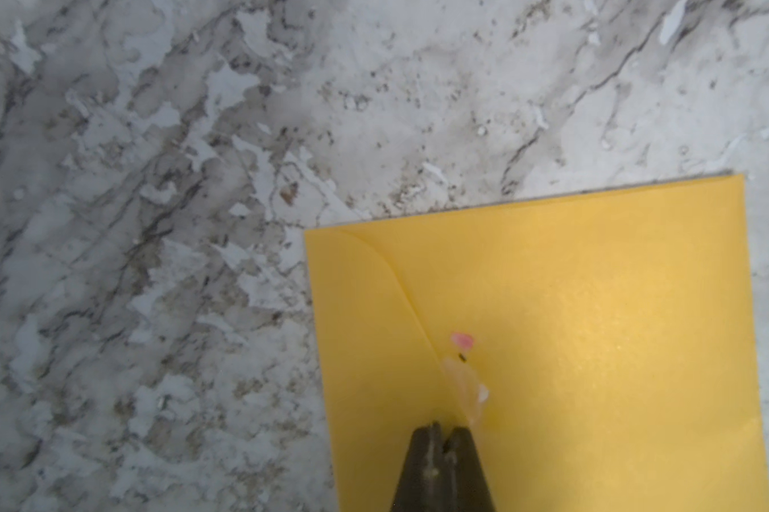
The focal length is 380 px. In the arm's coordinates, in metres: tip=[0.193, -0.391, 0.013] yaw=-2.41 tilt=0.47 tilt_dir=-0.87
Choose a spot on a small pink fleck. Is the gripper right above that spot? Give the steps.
Small pink fleck: pixel (462, 338)
Spot straight below the gripper: (434, 440)
Gap right in the image ≈ 0.006 m
Gap up in the image ≈ 0.025 m
Image right, in the arm's axes = (cos(yaw), sin(yaw)) = (cos(-2.41), sin(-2.41)) = (-0.744, -0.668)
Image up, in the arm's axes = (-sin(yaw), cos(yaw)) = (0.668, -0.744)
Move = gap right * image right + gap up * image up = 0.006 * (-0.744, -0.668) + 0.025 * (0.668, -0.744) = (0.012, -0.023) m
Goal = tip + move = (0.193, -0.391) + (0.012, -0.023) = (0.205, -0.414) m
Length of the move = sqrt(0.012^2 + (-0.023)^2) = 0.026 m
Lined up (within 0.02 m)? 0.026 >= 0.02, so no
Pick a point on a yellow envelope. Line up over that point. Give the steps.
Yellow envelope: pixel (592, 323)
Spot straight below the gripper: (434, 440)
Gap right in the image ≈ 0.039 m
Gap up in the image ≈ 0.028 m
Image right, in the arm's axes = (cos(yaw), sin(yaw)) = (cos(-2.41), sin(-2.41)) = (-0.744, -0.668)
Image up, in the arm's axes = (-sin(yaw), cos(yaw)) = (0.668, -0.744)
Move = gap right * image right + gap up * image up = 0.039 * (-0.744, -0.668) + 0.028 * (0.668, -0.744) = (-0.010, -0.047) m
Goal = tip + move = (0.193, -0.391) + (-0.010, -0.047) = (0.183, -0.438) m
Length of the move = sqrt((-0.010)^2 + (-0.047)^2) = 0.048 m
Already lined up (within 0.02 m)? 0.048 >= 0.02, so no
